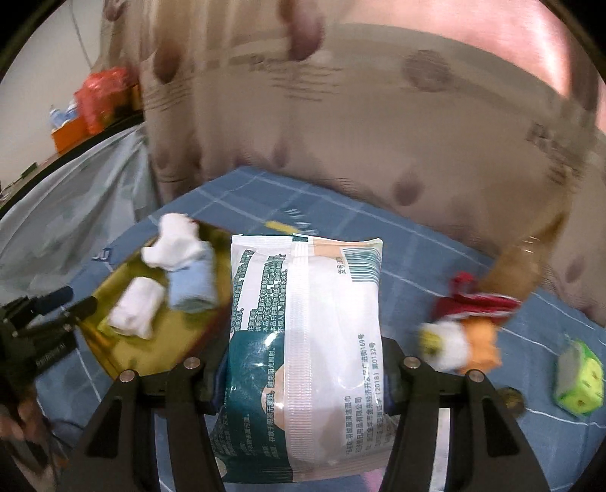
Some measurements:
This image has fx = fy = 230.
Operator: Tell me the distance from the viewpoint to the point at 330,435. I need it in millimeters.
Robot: 66 mm
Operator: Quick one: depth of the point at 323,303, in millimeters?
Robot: 93 mm
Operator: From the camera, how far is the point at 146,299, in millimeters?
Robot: 236 mm
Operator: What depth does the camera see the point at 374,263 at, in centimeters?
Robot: 10.7 cm
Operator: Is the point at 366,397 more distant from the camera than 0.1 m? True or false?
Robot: false
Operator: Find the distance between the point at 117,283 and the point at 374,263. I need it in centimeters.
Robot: 32.4 cm
